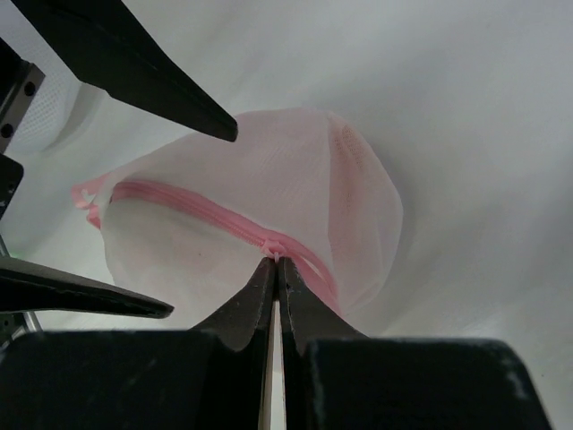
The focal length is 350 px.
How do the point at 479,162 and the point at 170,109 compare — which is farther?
the point at 479,162

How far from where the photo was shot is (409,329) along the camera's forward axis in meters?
0.246

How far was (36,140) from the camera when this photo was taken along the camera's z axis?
368 millimetres

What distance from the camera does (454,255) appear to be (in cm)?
23.8

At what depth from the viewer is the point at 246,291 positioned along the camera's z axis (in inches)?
4.10

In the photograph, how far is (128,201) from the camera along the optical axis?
154mm

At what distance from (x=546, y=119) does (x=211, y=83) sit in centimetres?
26.4

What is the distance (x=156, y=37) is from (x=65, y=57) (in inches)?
10.04

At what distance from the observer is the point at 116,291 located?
12.1 centimetres

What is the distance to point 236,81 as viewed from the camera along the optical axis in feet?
1.028

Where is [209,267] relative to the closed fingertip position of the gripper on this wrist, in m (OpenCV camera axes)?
(-0.032, 0.002, 0.011)

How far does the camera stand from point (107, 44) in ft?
0.374

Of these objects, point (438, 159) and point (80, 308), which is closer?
point (80, 308)

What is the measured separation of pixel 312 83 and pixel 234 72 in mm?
78

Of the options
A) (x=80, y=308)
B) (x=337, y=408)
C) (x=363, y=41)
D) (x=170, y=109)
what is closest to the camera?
(x=337, y=408)

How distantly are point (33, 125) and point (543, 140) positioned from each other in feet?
1.472

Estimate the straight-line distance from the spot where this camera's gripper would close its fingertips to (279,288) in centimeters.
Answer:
3.8

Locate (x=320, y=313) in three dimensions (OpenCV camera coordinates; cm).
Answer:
(0.9, 2.4, 8.9)

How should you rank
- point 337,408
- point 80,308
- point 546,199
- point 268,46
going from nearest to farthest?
point 337,408, point 80,308, point 546,199, point 268,46

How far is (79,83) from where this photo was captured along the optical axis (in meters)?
0.363

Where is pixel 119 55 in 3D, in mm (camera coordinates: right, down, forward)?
(-57, -55, 118)

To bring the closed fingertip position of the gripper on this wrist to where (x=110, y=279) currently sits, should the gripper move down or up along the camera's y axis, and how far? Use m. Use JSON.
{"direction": "down", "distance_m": 0.043}

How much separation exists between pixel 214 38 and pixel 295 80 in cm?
9.9

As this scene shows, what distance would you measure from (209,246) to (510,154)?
0.204 m

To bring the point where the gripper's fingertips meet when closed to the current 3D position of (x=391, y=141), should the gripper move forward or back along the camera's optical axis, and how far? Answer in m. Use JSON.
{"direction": "forward", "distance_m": 0.110}

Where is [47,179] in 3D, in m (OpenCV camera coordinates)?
(-0.278, -0.045, 0.404)

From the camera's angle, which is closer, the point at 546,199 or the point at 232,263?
the point at 232,263
